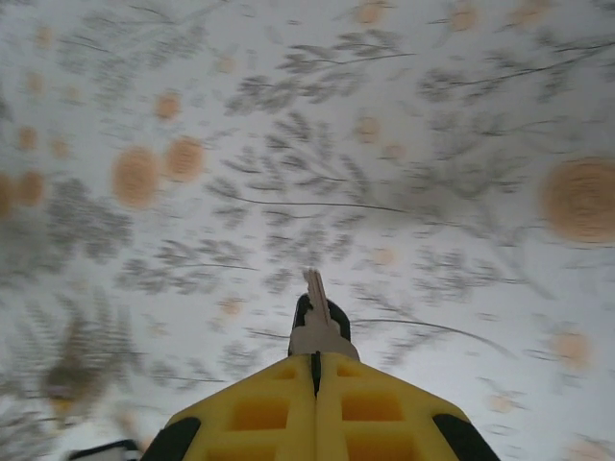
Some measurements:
hey which is further back, the spot at [79, 363] or the spot at [372, 40]
Answer:
the spot at [79, 363]
Seen from the camera, which is farther off, the spot at [79, 370] or the spot at [206, 65]?
Answer:
the spot at [79, 370]
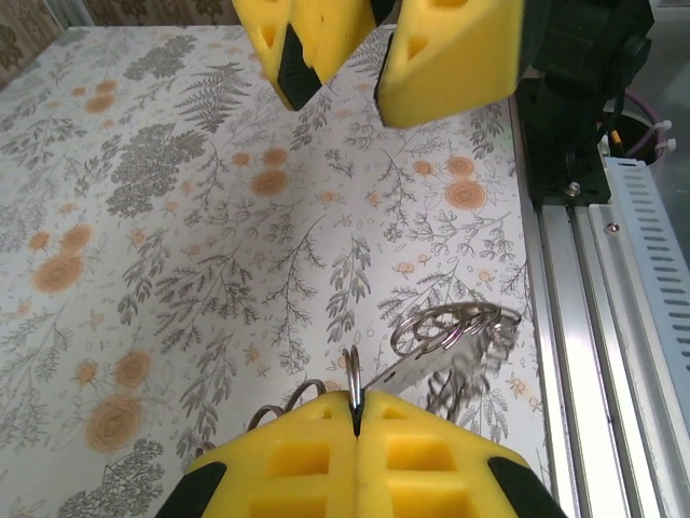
hey which is further back, the spot at [300, 439] or the spot at [580, 335]
Answer:
the spot at [580, 335]
Seen from the camera, which is farther off, the spot at [352, 396] or the spot at [569, 132]?
Answer:
the spot at [569, 132]
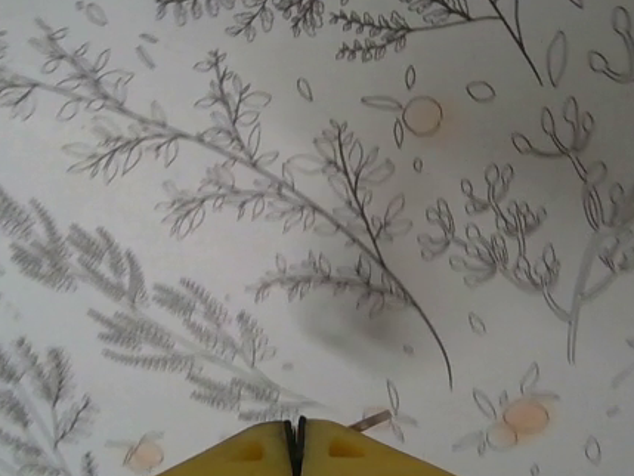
hey which is further back, the spot at [377, 472] or the spot at [79, 331]
Answer:
the spot at [79, 331]
Seen from the camera, which is farther off, the spot at [515, 173] or the spot at [284, 340]?
Answer:
the spot at [284, 340]
